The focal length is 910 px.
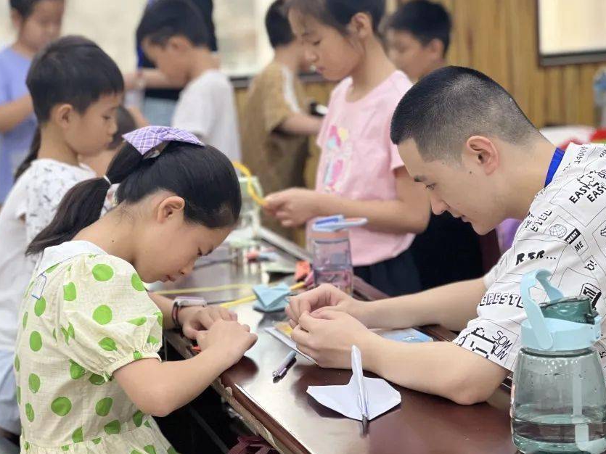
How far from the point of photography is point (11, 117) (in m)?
3.89

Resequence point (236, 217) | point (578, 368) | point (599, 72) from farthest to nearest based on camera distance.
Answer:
point (599, 72)
point (236, 217)
point (578, 368)

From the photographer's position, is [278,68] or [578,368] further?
[278,68]

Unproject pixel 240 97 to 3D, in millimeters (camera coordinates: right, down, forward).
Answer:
(-380, -788, 5519)

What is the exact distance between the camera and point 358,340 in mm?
1587

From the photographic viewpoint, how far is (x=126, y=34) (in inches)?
210

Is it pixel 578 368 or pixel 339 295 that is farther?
pixel 339 295

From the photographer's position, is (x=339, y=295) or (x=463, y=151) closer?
(x=463, y=151)

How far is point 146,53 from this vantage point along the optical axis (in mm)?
4243

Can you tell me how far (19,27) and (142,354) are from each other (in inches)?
115

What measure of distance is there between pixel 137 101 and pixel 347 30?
2.27 metres

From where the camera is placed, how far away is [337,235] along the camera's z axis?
7.29 feet

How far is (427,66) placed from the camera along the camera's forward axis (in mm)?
4005

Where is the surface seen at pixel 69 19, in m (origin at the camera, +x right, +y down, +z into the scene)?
(-1.35, -1.20, 5.20)

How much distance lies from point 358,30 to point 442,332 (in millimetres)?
996

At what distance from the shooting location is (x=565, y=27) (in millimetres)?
6053

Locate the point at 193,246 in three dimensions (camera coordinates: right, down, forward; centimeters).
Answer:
(-21, 4, 173)

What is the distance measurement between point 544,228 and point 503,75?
4754 mm

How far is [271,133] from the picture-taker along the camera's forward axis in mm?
4164

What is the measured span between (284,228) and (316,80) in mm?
1563

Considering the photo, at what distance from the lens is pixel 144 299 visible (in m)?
1.56

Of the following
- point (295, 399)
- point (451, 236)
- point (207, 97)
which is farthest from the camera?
point (207, 97)

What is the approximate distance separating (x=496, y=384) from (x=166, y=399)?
0.53 m
